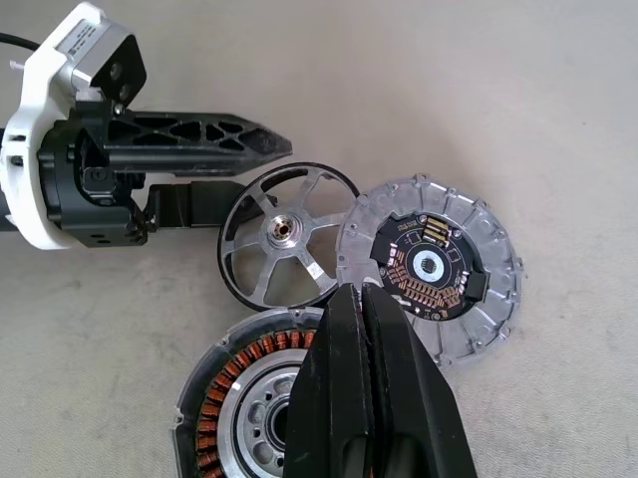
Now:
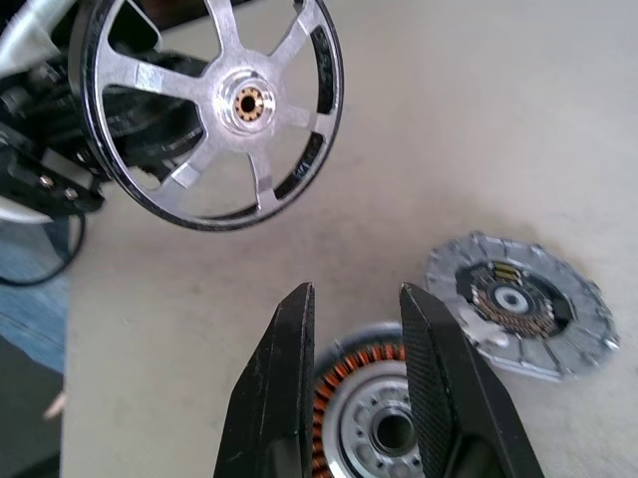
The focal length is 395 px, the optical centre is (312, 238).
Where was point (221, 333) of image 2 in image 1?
[105, 345]
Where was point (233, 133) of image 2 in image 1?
moved
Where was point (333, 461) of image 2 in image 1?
[228, 466]
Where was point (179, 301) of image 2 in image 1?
[53, 315]
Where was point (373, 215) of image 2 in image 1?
hidden
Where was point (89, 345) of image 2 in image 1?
out of view
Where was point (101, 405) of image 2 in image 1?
out of view
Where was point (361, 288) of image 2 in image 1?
[255, 275]
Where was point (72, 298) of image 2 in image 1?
out of view
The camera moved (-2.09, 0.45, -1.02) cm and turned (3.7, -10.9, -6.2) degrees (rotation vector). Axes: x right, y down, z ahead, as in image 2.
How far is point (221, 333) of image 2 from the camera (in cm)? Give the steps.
Match in image 1: (105, 345)
Lens distortion: small
Without the rotation = (105, 345) rotated by (-3.7, 10.9, 6.2) degrees = (180, 345)
Parallax in x = 180 - 221 = -41 px
Pixels from centre = 180 - 312 = -132 px
Depth = (focal length * move right - pixels from centre * move ahead) / parallax = (395 * (-2.09) - (-132) * (-1.02)) / (-41) = (-825.55 - 134.64) / (-41) = -960.19 / (-41) = 23.4 cm
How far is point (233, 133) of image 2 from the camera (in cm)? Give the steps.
Match in image 1: it moved, so can't triangulate
Depth: about 11.1 cm
